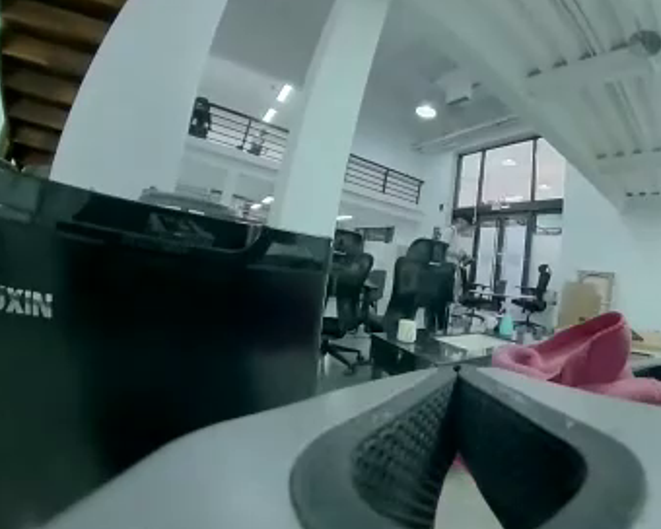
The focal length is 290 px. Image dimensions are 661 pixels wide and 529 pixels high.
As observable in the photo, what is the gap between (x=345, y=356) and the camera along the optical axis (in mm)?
2569

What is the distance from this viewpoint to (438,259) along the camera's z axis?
207.1cm

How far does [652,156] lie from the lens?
6.234 ft

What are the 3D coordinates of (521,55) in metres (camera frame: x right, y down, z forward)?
(1.355, -1.649, 1.581)

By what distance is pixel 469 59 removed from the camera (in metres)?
1.59

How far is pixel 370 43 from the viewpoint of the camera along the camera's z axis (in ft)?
3.83

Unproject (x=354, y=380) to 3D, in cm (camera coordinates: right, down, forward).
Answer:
(15.0, 90.2, 230.6)

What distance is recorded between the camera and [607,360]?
0.11 meters

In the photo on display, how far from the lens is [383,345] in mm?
1438

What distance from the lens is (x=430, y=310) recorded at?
217.9cm

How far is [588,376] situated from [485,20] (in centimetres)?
234.6

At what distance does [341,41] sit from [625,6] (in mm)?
1779

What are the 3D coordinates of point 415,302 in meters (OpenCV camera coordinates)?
(0.594, 0.288, 2.093)

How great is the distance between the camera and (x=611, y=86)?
139.0 cm

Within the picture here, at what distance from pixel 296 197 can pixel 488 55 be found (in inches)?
68.44
